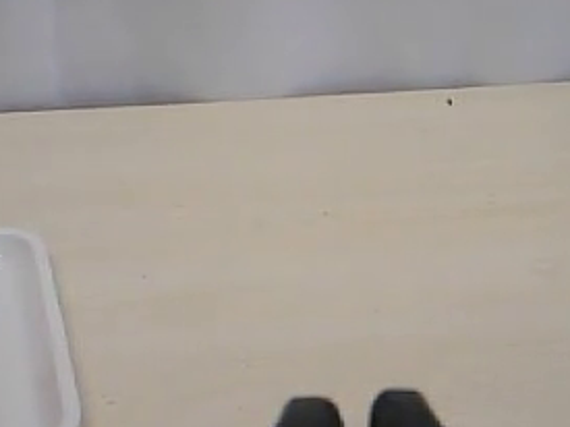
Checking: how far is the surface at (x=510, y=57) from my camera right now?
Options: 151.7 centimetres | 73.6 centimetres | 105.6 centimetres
73.6 centimetres
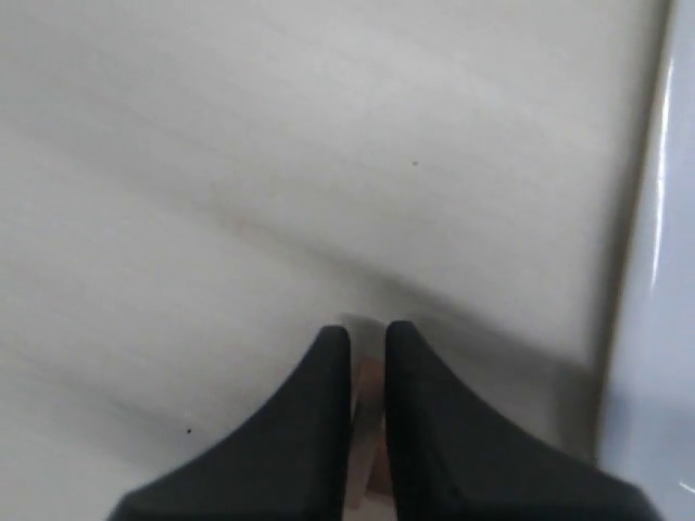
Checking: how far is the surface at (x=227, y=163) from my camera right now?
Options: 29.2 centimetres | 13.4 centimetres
13.4 centimetres
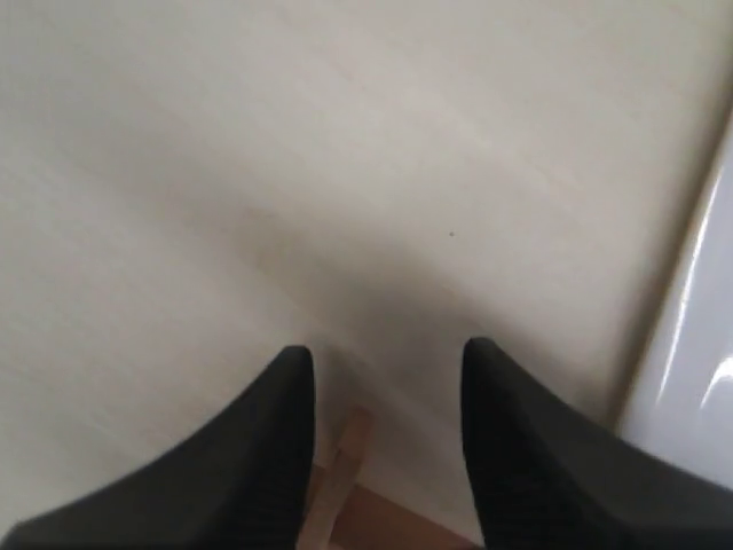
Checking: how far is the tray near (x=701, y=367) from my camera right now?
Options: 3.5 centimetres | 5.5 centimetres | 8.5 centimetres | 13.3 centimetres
13.3 centimetres
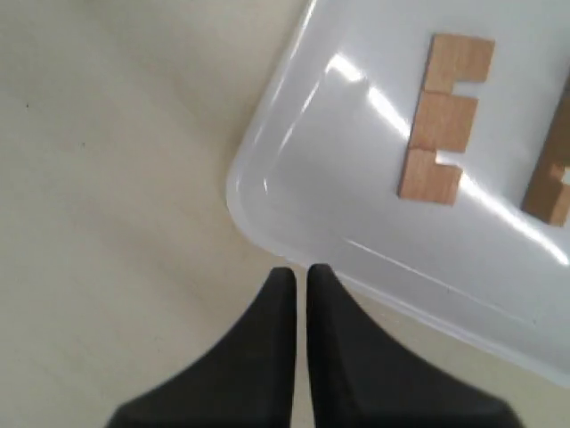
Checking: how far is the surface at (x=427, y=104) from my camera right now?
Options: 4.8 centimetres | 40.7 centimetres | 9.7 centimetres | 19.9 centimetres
19.9 centimetres
